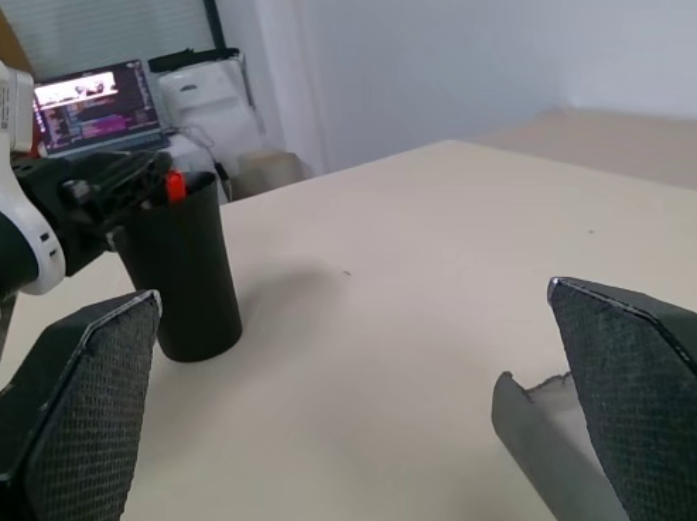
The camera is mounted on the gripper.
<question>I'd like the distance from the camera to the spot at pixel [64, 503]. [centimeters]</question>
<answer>5.9 cm</answer>
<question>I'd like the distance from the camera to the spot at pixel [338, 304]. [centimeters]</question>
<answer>41.7 cm</answer>
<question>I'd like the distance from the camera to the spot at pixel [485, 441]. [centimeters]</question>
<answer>26.8 cm</answer>
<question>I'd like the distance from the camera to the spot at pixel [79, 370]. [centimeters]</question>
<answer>6.4 cm</answer>
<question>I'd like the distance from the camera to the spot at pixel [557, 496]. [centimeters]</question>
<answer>21.9 cm</answer>
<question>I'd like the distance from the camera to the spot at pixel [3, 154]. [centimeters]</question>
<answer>25.1 cm</answer>
